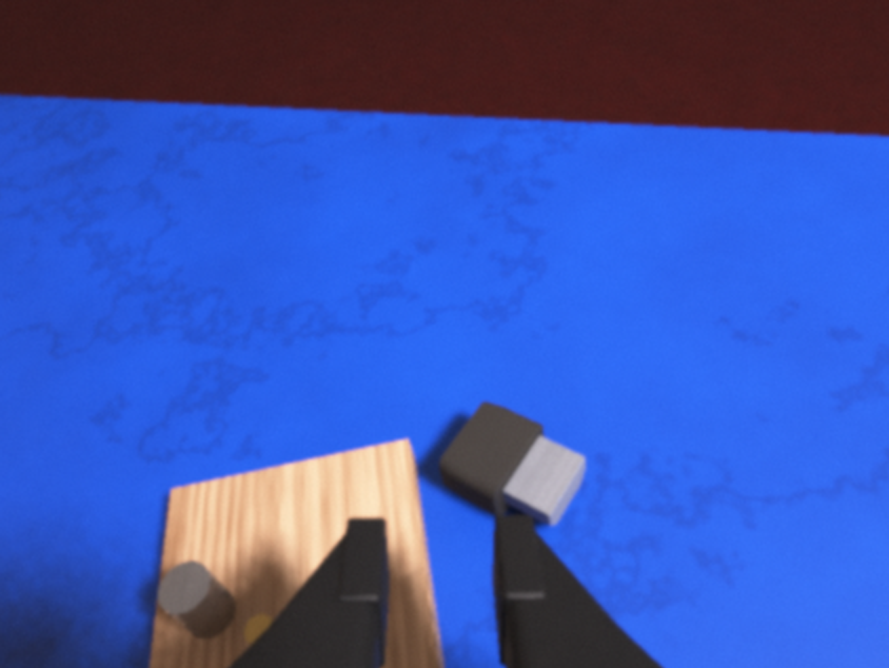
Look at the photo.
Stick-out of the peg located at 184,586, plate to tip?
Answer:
about 17 mm
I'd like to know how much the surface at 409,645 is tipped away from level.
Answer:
about 0 degrees
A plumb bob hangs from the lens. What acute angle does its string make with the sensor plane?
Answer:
about 48 degrees
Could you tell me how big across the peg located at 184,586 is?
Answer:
about 13 mm
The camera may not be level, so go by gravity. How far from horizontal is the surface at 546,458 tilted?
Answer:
about 0 degrees
